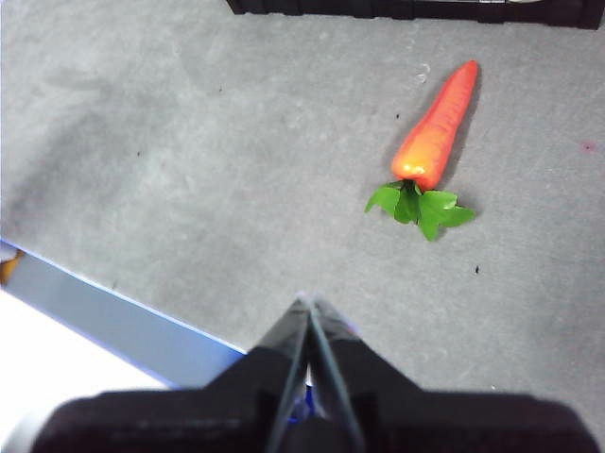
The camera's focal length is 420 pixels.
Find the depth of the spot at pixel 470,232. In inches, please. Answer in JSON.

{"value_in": 14}

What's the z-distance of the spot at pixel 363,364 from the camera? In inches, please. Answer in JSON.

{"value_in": 4}

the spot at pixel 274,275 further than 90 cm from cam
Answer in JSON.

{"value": false}

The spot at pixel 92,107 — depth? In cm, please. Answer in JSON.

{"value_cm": 56}

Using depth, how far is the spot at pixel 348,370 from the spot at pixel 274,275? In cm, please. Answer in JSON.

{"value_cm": 31}

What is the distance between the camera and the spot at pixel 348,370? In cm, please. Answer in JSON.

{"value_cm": 9}

